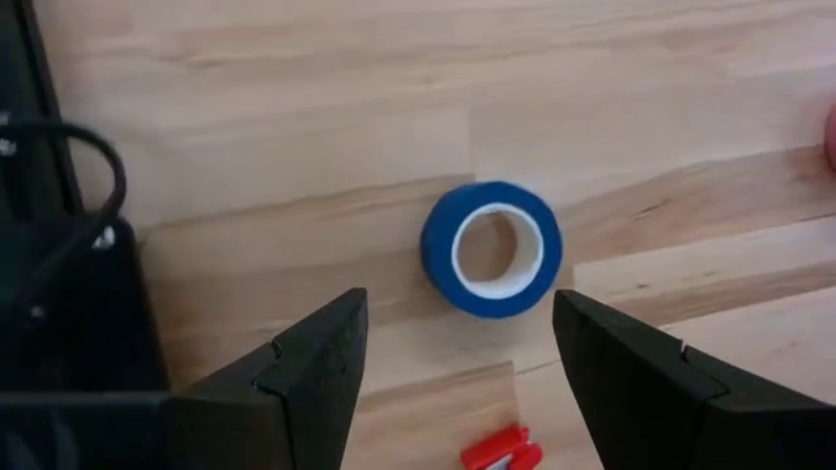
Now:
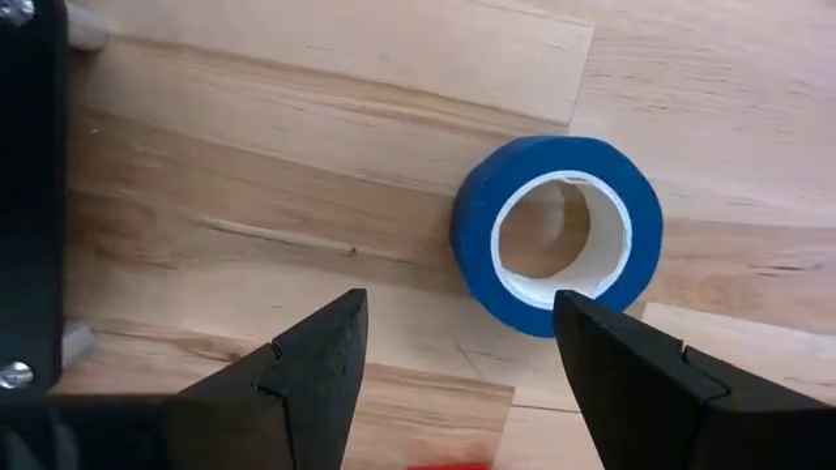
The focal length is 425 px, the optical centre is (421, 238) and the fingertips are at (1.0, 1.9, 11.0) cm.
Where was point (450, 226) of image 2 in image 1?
[423, 267]
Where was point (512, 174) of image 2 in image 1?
[451, 218]
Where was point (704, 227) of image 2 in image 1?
[588, 203]
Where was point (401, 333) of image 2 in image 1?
[419, 353]
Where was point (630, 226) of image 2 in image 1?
[536, 226]
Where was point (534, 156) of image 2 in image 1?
[461, 204]
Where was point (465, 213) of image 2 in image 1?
[430, 255]
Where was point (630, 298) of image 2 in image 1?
[555, 269]
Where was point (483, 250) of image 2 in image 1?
[451, 274]
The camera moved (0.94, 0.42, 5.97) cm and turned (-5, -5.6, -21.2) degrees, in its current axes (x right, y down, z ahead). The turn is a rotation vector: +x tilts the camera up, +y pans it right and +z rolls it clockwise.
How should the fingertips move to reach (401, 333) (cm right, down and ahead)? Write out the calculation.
In image 1: (419, 353)
Lens distortion: small
Without the rotation = (419, 353) rotated by (5, 5.6, 21.2) degrees = (425, 314)
Shift in x = 425 - 401 = 24 px
Pixels from centre = 425 - 421 = 4 px
Depth = (focal length × move right - pixels from centre × move ahead) / shift = (425 × 0.94 - 4 × 5.97) / 24 = (399.5 - 23.88) / 24 = 375.62 / 24 = 15.7 cm
Right of the camera = (x - centre x) × depth / focal length = (401 - 421) × 15.7 / 425 = -0.7 cm
Down from the camera = (y - centre y) × depth / focal length = (333 - 238) × 15.7 / 425 = 3.5 cm
Offset = (right, down, depth) - fingertips = (-0.7, 3.5, 15.7) - (1.0, 1.9, 11.0) = (-1.7, 1.6, 4.7) cm
Between the fingers? no
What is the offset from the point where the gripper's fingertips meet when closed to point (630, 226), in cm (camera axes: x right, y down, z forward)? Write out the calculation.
In image 1: (536, 226)
Lens distortion: small
Without the rotation = (536, 226) rotated by (5, 5.6, 21.2) degrees = (585, 240)
Shift in x = 585 - 630 = -45 px
Pixels from centre = 585 - 421 = 164 px
Depth = (focal length × move right - pixels from centre × move ahead) / shift = (425 × 0.94 - 164 × 5.97) / (-45) = (399.5 - 979.08) / (-45) = -579.58 / (-45) = 12.9 cm
Right of the camera = (x - centre x) × depth / focal length = (630 - 421) × 12.9 / 425 = 6.3 cm
Down from the camera = (y - centre y) × depth / focal length = (226 - 238) × 12.9 / 425 = -0.4 cm
Offset = (right, down, depth) - fingertips = (6.3, -0.4, 12.9) - (1.0, 1.9, 11.0) = (5.3, -2.3, 1.9) cm
Between the fingers? no
